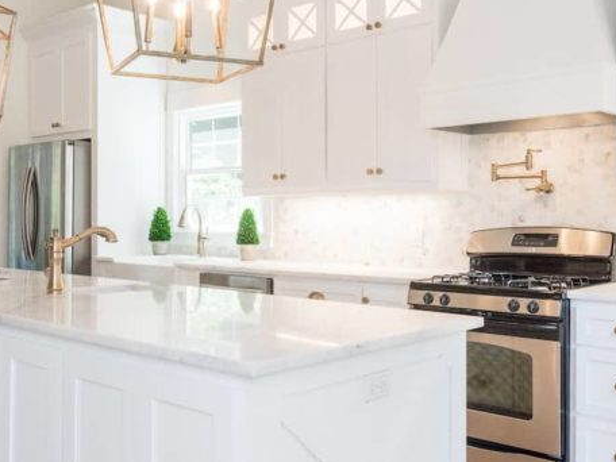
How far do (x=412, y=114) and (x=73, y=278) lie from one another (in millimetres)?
1804

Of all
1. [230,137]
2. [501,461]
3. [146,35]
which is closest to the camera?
[146,35]

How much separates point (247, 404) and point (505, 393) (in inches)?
74.6

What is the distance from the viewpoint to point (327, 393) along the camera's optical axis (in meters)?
1.83

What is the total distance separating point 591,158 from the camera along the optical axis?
3533 millimetres

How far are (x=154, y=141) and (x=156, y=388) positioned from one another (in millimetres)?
3994

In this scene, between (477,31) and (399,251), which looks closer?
(477,31)

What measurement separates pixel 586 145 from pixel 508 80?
53 cm

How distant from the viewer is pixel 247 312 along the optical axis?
235 cm

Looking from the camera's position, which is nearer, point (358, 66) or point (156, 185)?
point (358, 66)

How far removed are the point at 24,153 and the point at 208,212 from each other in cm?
141

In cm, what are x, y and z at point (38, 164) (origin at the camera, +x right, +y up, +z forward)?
(-190, 47, 541)

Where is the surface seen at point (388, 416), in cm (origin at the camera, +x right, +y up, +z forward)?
(21, -49, 201)

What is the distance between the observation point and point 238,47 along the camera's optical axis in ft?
15.5

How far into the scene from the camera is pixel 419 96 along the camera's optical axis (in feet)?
12.2

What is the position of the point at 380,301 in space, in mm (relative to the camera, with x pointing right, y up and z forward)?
(352, -343, 3717)

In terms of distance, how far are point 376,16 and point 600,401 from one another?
2.15m

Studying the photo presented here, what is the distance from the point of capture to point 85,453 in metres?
2.04

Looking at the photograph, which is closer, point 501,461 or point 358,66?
point 501,461

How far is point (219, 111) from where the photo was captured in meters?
5.35

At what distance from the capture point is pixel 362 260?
4492 mm

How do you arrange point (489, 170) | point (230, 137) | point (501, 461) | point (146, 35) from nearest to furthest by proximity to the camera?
point (146, 35), point (501, 461), point (489, 170), point (230, 137)

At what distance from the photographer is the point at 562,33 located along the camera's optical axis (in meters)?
3.20
